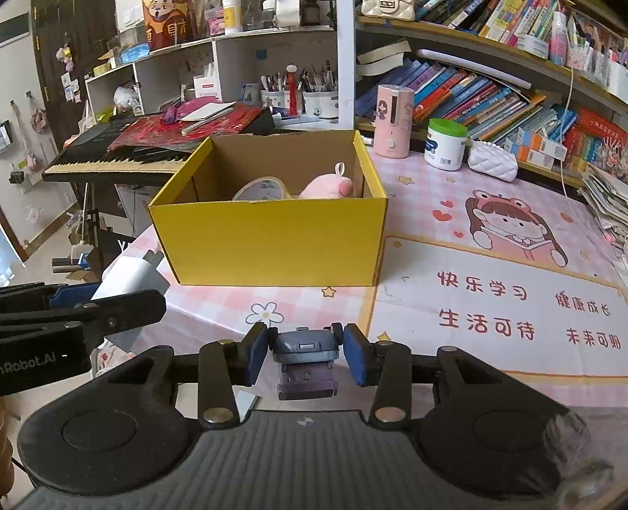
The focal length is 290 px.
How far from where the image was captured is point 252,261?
318mm

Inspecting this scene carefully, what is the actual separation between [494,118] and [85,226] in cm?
169.3

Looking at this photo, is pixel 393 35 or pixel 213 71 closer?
pixel 393 35

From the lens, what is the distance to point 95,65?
42.07 inches

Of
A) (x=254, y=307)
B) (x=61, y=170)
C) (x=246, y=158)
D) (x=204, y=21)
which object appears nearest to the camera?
(x=254, y=307)

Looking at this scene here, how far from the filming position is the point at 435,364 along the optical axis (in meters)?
0.083

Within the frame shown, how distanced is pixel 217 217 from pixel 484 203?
19.10 inches

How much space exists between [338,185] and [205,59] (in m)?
1.032

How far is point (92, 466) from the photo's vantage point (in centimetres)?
3.2

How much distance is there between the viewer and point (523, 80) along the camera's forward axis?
1.573ft

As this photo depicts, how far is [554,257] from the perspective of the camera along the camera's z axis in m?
0.364

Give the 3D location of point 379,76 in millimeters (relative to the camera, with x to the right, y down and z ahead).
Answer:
(204, -487, 647)

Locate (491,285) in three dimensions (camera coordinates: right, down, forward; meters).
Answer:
(0.252, 0.033, 0.331)

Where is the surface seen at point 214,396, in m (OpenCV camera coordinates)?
(-0.021, 0.032, 0.063)

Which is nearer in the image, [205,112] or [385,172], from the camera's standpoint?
[385,172]

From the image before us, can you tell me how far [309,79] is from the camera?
2.690 feet

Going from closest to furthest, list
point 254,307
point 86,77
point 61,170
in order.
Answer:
point 254,307 < point 61,170 < point 86,77

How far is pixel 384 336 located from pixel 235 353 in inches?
8.81

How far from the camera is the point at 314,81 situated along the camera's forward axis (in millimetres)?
818

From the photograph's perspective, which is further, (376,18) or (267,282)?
(376,18)

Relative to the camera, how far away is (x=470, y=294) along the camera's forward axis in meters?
0.323

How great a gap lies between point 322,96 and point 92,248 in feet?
4.098

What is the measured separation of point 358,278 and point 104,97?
1.460 m
